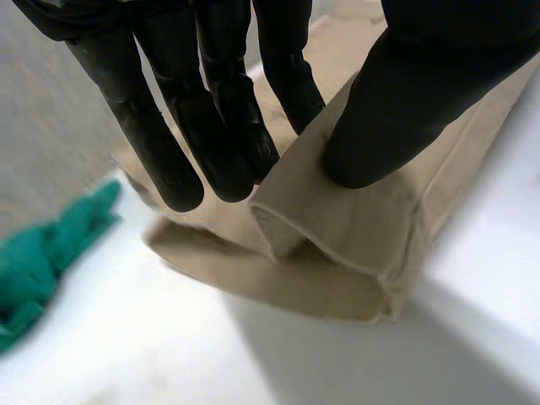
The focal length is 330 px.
In this image, is pixel (x=79, y=148) over 1 meter away from the camera? no
What's the distance to pixel (x=29, y=124) from the camera position? [m] 0.610
Which sits closer to the camera, pixel (x=59, y=273) or pixel (x=204, y=326), in this frame? pixel (x=204, y=326)
I want to know how far pixel (x=29, y=124) is from pixel (x=259, y=343). [m] 0.643
Who's farther from the camera here, pixel (x=54, y=300) or pixel (x=259, y=343)? pixel (x=54, y=300)
Camera distance of pixel (x=191, y=348)? [m] 0.222
